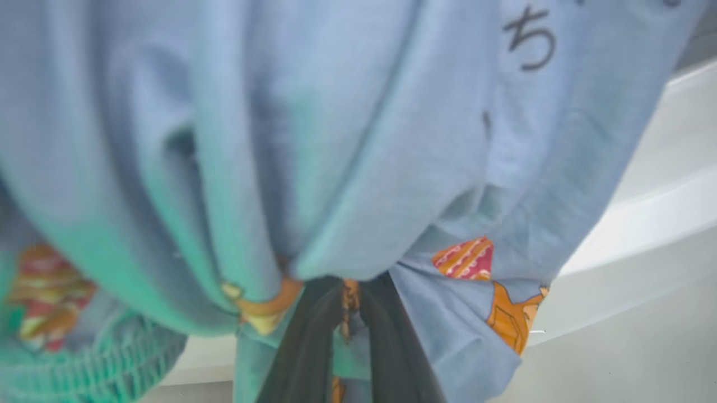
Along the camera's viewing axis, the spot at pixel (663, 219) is 10.5 centimetres out.
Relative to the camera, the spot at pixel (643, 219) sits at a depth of 10.8 centimetres.
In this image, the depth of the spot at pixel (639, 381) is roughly 35.4 centimetres.
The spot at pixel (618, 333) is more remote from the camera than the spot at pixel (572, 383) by 5.8 centimetres.
